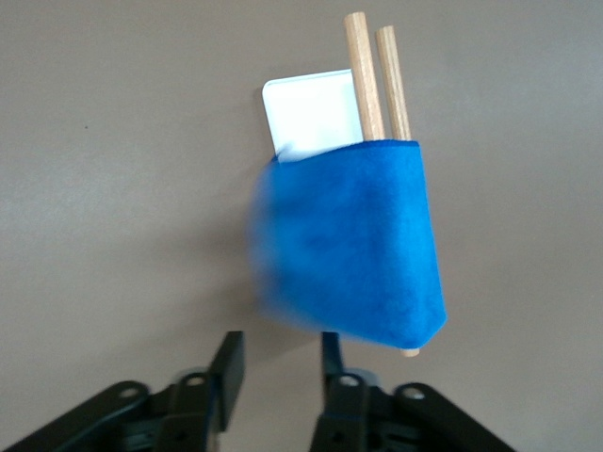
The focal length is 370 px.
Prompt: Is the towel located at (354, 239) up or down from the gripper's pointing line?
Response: up

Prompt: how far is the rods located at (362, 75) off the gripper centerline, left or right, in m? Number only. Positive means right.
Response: 0.048

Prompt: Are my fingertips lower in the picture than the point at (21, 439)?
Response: No.

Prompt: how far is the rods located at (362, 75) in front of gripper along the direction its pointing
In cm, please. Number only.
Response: 9.0

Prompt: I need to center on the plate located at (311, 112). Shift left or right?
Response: right

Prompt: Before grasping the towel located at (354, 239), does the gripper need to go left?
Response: No.

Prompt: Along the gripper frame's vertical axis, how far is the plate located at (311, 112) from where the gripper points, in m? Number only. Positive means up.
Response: 0.161

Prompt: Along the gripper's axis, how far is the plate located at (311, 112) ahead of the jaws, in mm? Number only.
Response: 215

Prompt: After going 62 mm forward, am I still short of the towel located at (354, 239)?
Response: Yes.

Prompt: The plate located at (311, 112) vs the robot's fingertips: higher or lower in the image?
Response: Higher.

